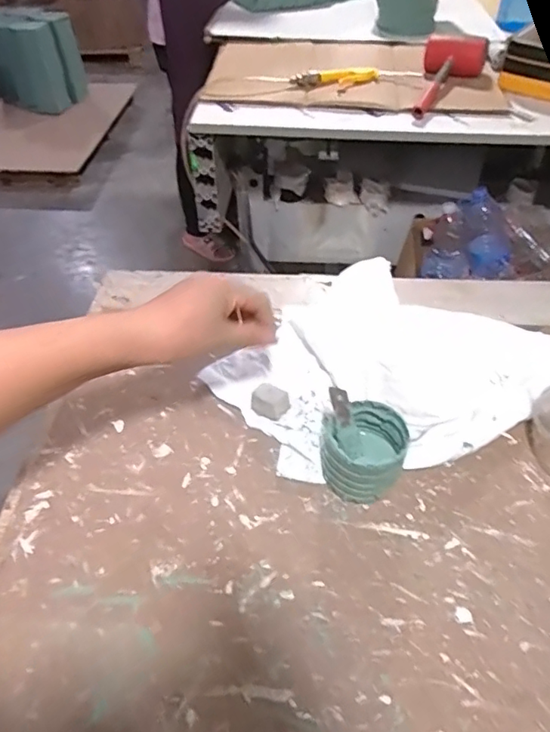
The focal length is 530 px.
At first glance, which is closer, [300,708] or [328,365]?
[300,708]

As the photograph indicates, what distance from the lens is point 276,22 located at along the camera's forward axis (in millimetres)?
1475

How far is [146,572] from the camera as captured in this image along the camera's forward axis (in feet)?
1.32

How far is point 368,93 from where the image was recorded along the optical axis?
1.11 meters

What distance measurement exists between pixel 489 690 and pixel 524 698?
23mm

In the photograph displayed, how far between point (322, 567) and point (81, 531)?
0.20 metres

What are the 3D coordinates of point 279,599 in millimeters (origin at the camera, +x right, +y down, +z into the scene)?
(3, 172, 387)

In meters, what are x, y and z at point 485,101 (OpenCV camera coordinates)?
(0.441, -0.555, 1.103)

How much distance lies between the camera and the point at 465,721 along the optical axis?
33.6cm

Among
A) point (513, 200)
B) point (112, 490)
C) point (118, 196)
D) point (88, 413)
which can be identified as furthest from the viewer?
point (118, 196)

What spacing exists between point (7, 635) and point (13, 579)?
4.2cm

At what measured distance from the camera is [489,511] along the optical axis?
43.5cm

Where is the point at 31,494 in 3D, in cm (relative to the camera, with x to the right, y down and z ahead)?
(-20.8, 11.0, 44.9)

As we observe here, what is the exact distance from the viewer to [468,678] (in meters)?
0.35

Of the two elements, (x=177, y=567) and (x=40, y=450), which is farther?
(x=40, y=450)

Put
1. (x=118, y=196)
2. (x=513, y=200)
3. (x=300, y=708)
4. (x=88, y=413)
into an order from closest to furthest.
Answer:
(x=300, y=708)
(x=88, y=413)
(x=513, y=200)
(x=118, y=196)

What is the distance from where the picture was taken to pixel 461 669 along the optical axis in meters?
0.35

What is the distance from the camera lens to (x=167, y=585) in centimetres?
39.5

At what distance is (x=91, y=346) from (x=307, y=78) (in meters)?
1.00

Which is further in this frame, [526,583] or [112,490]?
[112,490]

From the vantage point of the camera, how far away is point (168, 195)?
2.42 meters

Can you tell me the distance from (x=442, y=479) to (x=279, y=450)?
143 millimetres

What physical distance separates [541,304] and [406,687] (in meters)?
0.46
